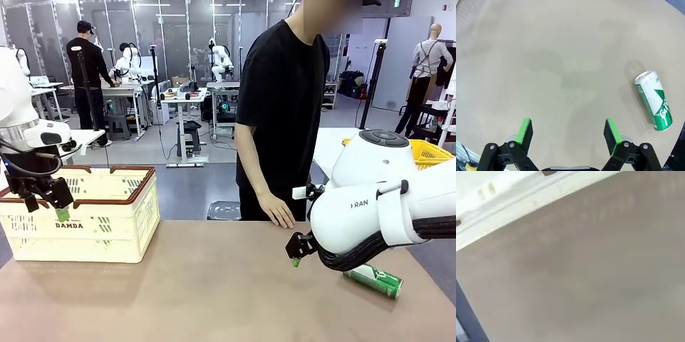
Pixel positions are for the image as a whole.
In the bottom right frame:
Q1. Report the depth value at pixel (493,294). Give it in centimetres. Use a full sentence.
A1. The camera is separated from pixel (493,294) by 41 centimetres.

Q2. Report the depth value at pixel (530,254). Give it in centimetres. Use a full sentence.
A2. The camera is separated from pixel (530,254) by 39 centimetres.

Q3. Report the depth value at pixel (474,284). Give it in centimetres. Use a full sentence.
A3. The camera is separated from pixel (474,284) by 42 centimetres.

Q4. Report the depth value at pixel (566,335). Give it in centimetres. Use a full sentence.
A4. The camera is separated from pixel (566,335) by 40 centimetres.

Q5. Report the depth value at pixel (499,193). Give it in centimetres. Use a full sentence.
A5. The camera is separated from pixel (499,193) by 17 centimetres.

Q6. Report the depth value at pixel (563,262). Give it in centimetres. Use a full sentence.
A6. The camera is separated from pixel (563,262) by 38 centimetres.

